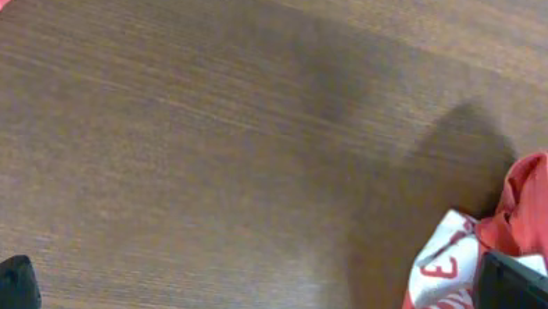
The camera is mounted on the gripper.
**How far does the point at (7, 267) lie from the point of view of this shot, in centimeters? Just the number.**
8.6

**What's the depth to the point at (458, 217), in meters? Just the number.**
0.387

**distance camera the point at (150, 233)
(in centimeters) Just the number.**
32.4

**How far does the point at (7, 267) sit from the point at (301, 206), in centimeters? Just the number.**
28.0

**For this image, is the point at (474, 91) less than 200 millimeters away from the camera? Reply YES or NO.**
NO

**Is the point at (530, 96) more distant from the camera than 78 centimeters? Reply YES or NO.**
NO

